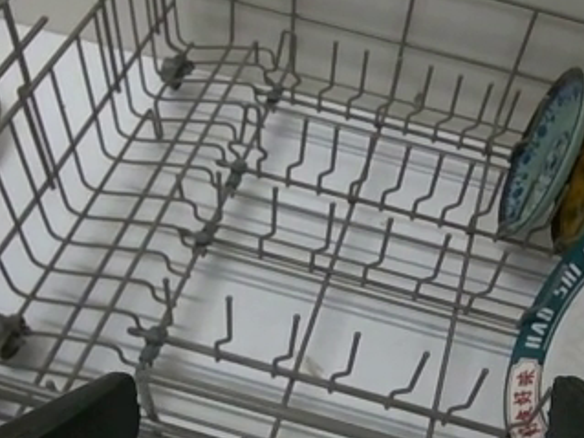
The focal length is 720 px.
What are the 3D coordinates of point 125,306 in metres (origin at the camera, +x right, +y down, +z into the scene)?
(-0.134, 0.072, 0.593)

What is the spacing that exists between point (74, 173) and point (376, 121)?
0.954 ft

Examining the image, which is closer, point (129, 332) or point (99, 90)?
point (129, 332)

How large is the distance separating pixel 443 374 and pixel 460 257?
0.403 feet

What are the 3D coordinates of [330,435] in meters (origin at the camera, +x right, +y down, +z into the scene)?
(0.029, 0.163, 0.528)

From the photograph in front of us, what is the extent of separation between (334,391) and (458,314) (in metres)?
0.131

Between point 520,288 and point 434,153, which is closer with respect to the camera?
point 520,288

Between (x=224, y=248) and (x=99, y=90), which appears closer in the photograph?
(x=224, y=248)

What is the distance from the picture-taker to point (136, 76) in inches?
31.09

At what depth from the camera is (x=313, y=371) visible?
0.560 meters

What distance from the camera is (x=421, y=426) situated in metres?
0.532

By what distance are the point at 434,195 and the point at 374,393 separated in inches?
8.66

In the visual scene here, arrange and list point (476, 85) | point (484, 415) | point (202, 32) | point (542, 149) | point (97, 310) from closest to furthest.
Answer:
point (484, 415) → point (97, 310) → point (542, 149) → point (476, 85) → point (202, 32)

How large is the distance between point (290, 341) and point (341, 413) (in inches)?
2.85

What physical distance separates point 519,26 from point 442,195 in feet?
0.541

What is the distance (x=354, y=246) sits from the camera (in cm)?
63.9

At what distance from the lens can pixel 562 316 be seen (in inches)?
20.98

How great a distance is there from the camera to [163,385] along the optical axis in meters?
0.548

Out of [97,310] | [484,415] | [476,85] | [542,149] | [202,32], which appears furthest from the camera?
[202,32]

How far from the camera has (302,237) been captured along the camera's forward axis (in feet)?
2.109

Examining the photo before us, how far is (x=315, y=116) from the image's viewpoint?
73.2 cm

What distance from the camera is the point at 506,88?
69.4cm

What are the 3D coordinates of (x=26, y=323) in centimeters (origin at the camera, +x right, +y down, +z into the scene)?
(-20.8, 8.3, 58.2)
